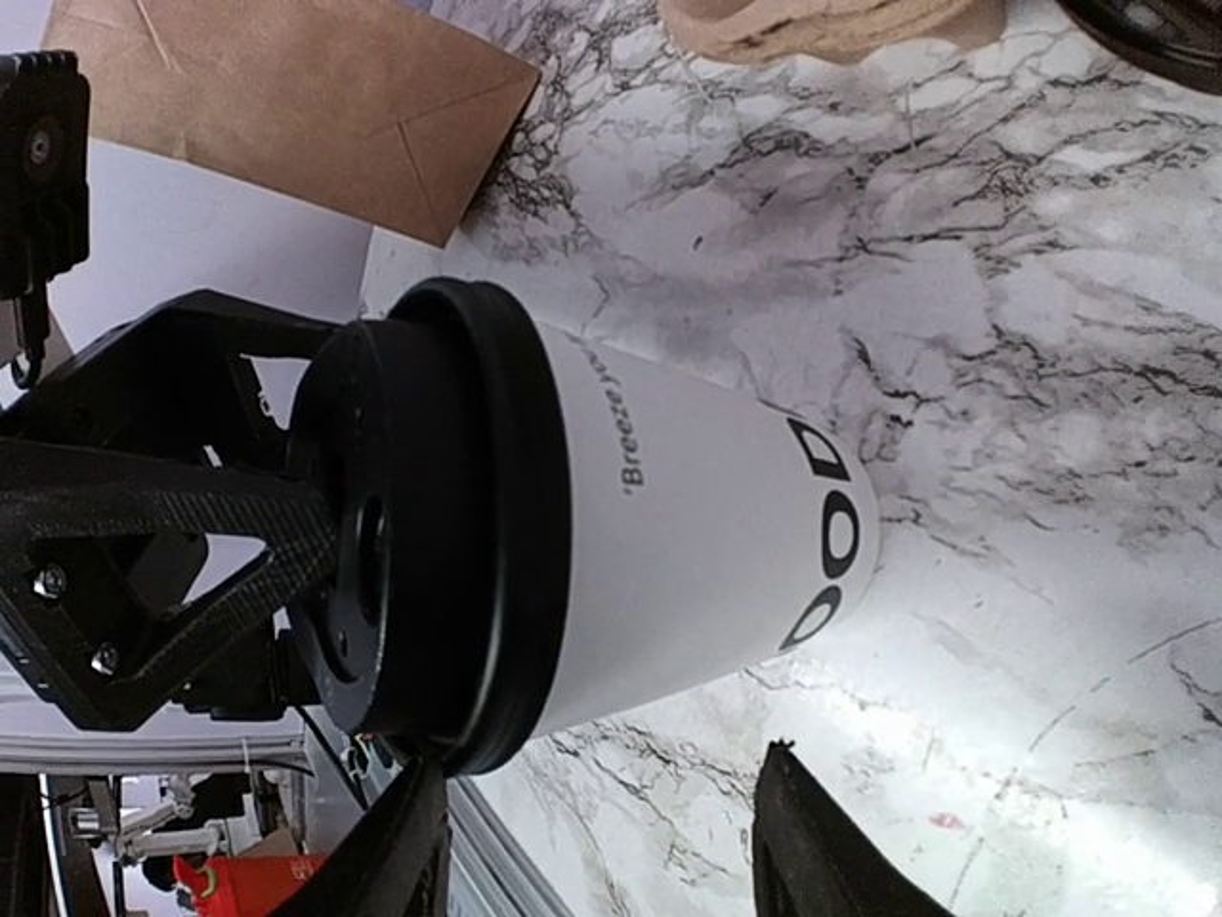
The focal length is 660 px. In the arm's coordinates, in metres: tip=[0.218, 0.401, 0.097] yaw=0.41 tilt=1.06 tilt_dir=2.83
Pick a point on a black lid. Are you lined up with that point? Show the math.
Black lid: at (426, 415)
Going straight down, the gripper lands at: (886, 693)
Error right in the picture ≈ -0.001 m
Error up in the picture ≈ 0.056 m
Picture right, in the arm's axes = (cos(yaw), sin(yaw)) = (cos(0.41), sin(0.41)) = (0.917, 0.399)
Picture up, in the arm's axes = (-sin(yaw), cos(yaw)) = (-0.399, 0.917)
Move = error right · picture right + error up · picture up = -0.001 · (0.917, 0.399) + 0.056 · (-0.399, 0.917) = (-0.023, 0.051) m
Target = tip + move = (0.218, 0.401) + (-0.023, 0.051) = (0.195, 0.452) m
Length of the move = √((-0.023)² + 0.051²) = 0.056 m
Lined up (within 0.02 m)? 0.056 ≥ 0.02, so no
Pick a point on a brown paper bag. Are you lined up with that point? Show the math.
Brown paper bag: at (367, 109)
Going straight down, the gripper lands at: (886, 693)
Error right in the picture ≈ -0.199 m
Error up in the picture ≈ 0.262 m
Picture right, in the arm's axes = (cos(yaw), sin(yaw)) = (cos(0.41), sin(0.41)) = (0.917, 0.399)
Picture up, in the arm's axes = (-sin(yaw), cos(yaw)) = (-0.399, 0.917)
Move = error right · picture right + error up · picture up = -0.199 · (0.917, 0.399) + 0.262 · (-0.399, 0.917) = (-0.287, 0.161) m
Target = tip + move = (0.218, 0.401) + (-0.287, 0.161) = (-0.069, 0.562) m
Length of the move = √((-0.287)² + 0.161²) = 0.329 m
Lined up (within 0.02 m)? 0.329 ≥ 0.02, so no
